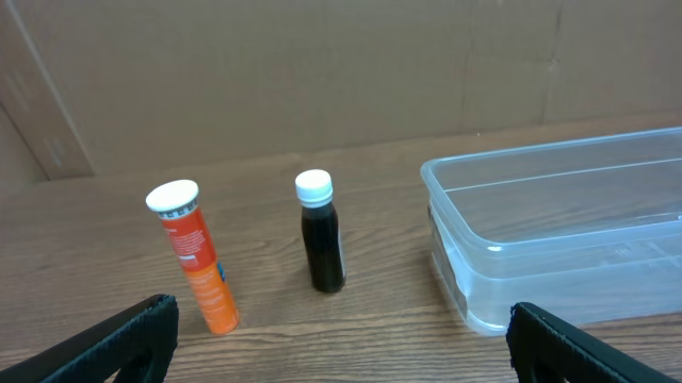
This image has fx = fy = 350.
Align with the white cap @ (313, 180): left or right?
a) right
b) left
b)
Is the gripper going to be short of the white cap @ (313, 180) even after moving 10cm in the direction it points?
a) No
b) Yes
b)
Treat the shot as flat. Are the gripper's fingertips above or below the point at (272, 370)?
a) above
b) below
a)
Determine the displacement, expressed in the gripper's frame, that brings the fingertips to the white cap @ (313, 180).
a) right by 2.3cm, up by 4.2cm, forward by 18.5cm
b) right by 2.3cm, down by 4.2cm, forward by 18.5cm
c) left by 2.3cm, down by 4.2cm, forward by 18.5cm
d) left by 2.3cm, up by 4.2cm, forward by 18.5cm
c)
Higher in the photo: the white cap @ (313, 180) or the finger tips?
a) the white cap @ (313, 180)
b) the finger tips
a)
